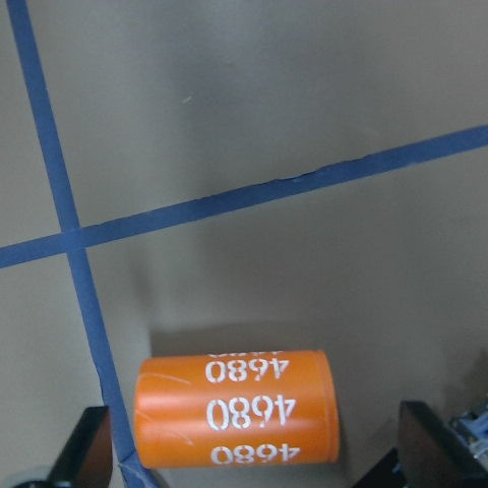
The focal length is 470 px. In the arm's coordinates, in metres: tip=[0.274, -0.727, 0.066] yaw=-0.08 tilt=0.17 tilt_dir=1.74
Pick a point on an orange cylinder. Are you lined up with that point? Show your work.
Orange cylinder: pixel (237, 409)
Going straight down, the gripper lands at: (249, 394)
Gap right in the picture ≈ -0.005 m
Gap up in the picture ≈ -0.005 m
Picture right, in the arm's axes = (cos(yaw), sin(yaw)) = (cos(-0.08), sin(-0.08)) = (0.997, -0.080)
Picture up, in the arm's axes = (-sin(yaw), cos(yaw)) = (0.080, 0.997)
Move = gap right × picture right + gap up × picture up = -0.005 × (0.997, -0.080) + (-0.005) × (0.080, 0.997) = (-0.005, -0.005) m
New position = tip + move = (0.274, -0.727) + (-0.005, -0.005) = (0.269, -0.732) m
Length of the move = √((-0.005)² + (-0.005)²) = 0.007 m
Lined up (within 0.02 m)? 0.007 < 0.02, so yes
